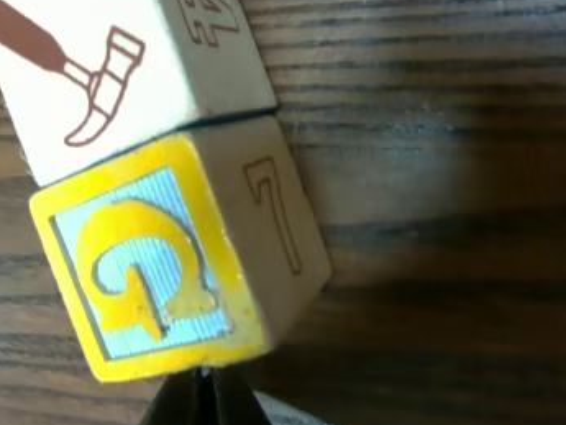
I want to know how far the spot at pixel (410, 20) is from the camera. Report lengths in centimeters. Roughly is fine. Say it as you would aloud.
Eight centimetres.
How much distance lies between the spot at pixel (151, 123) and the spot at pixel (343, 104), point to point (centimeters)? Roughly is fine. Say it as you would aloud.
Three centimetres.
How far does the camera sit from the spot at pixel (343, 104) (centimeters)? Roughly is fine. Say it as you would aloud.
Nine centimetres.
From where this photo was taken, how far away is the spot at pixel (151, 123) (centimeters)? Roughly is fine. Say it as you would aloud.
Six centimetres.
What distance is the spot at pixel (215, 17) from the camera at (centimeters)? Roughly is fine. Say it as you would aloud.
Eight centimetres.
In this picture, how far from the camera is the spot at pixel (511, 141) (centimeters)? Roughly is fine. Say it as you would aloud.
Eight centimetres.
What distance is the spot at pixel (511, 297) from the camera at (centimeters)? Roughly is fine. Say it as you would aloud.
Nine centimetres.
